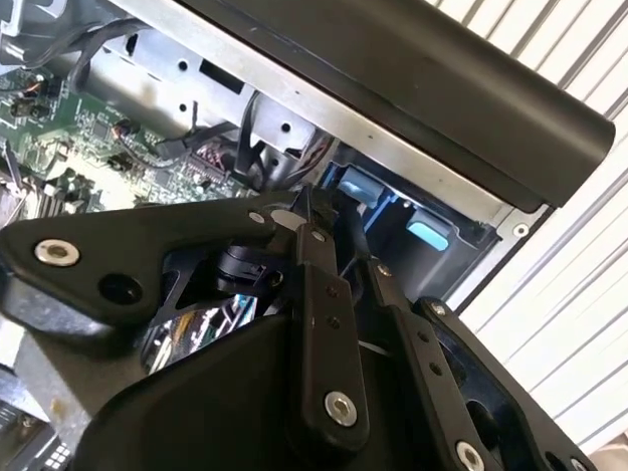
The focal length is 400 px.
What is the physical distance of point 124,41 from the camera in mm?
199

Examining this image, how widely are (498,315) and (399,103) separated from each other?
0.888ft

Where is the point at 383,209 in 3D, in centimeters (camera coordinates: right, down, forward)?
(3.5, -1.3, 20.2)

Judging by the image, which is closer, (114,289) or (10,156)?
(114,289)

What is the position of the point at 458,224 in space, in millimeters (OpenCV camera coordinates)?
(56, -4, 153)

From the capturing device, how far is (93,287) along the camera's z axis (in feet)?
0.217

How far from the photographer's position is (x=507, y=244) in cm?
14.0

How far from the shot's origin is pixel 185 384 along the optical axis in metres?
0.063

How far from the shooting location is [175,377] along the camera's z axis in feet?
0.208

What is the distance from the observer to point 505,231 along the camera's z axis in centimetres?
13.8

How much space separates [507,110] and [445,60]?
2.5cm

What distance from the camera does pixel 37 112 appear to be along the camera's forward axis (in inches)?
12.03

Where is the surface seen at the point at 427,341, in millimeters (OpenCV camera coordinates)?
(26, 24, 91)

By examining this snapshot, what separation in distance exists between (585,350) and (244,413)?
14.69 inches

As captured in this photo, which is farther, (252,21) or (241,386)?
(252,21)

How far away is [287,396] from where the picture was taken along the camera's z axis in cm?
6.8

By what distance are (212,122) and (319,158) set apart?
0.413 ft

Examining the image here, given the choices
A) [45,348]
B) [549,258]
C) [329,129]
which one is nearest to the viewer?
[45,348]

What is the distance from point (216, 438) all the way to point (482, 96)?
11.8cm

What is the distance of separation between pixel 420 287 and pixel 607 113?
0.627 ft

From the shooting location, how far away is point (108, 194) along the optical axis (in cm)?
32.7

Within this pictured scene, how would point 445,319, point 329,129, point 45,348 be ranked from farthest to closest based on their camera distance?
point 329,129
point 445,319
point 45,348
